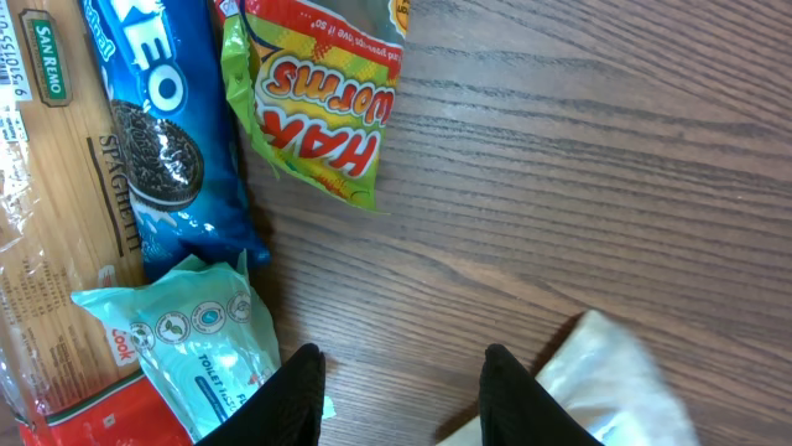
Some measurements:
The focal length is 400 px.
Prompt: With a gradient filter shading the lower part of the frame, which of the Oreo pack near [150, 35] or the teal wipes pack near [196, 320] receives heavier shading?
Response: The teal wipes pack.

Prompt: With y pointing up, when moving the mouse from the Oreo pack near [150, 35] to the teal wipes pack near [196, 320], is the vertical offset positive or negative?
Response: Negative.

